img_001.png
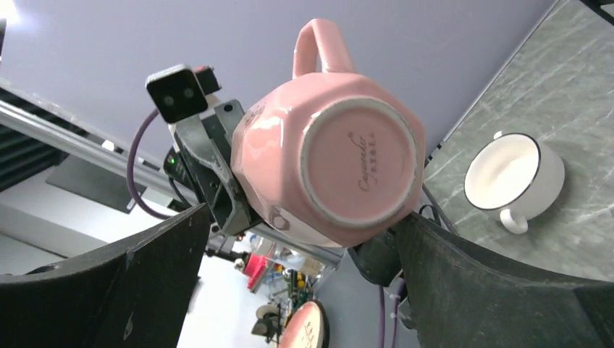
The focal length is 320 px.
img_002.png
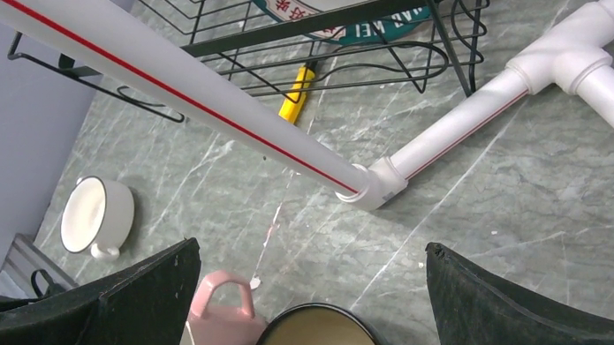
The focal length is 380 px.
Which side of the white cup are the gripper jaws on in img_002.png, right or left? Right.
